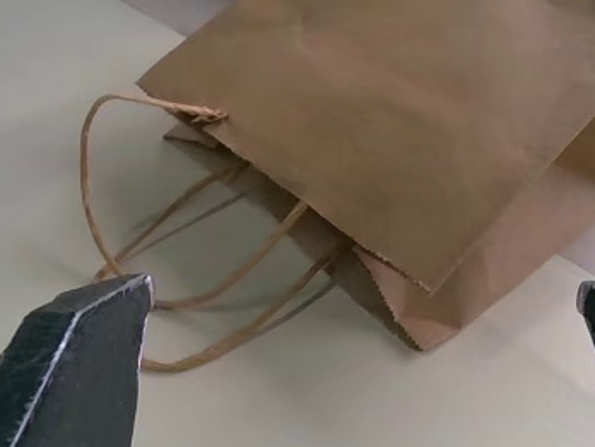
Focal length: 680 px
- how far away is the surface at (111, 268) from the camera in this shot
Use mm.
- 305 mm.
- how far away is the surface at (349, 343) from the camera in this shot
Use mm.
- 275 mm.
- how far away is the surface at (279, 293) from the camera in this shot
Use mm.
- 293 mm.
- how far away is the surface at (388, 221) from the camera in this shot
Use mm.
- 272 mm.
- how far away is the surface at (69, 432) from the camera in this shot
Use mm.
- 70 mm.
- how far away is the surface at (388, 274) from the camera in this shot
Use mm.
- 283 mm.
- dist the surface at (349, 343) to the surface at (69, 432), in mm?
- 211 mm.
